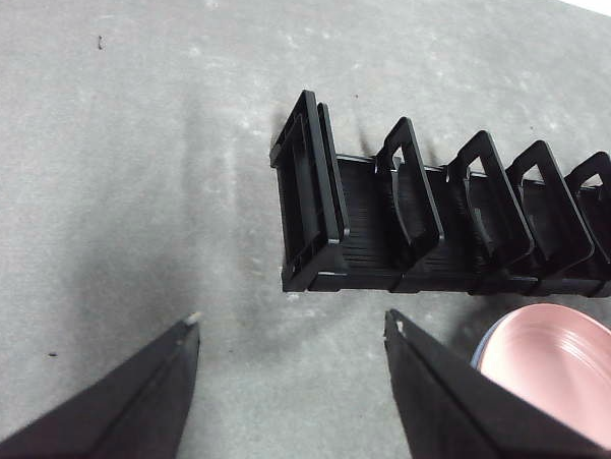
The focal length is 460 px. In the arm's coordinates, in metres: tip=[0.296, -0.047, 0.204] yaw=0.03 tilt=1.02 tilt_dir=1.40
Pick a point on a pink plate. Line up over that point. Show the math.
Pink plate: pixel (546, 352)
Spot straight below the gripper: (196, 448)
Offset right in the picture ≈ 0.265 m
Offset up in the picture ≈ 0.079 m
Picture right, in the arm's axes = (cos(yaw), sin(yaw)) = (cos(0.03), sin(0.03)) = (1.000, 0.030)
Picture up, in the arm's axes = (-sin(yaw), cos(yaw)) = (-0.030, 1.000)
Move = offset right × picture right + offset up × picture up = 0.265 × (1.000, 0.030) + 0.079 × (-0.030, 1.000) = (0.263, 0.087) m
Goal = tip + move = (0.296, -0.047) + (0.263, 0.087) = (0.559, 0.040) m
Length of the move = √(0.263² + 0.087²) = 0.277 m
Already lined up (within 0.02 m)? 0.277 ≥ 0.02, so no
